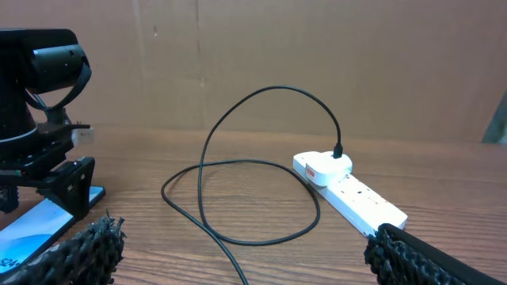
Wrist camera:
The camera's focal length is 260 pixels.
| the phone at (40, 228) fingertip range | 36.7 cm |
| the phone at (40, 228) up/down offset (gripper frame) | down by 16.7 cm |
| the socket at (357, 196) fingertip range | 31.2 cm |
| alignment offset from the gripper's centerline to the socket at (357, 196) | right by 15.0 cm; down by 15.1 cm |
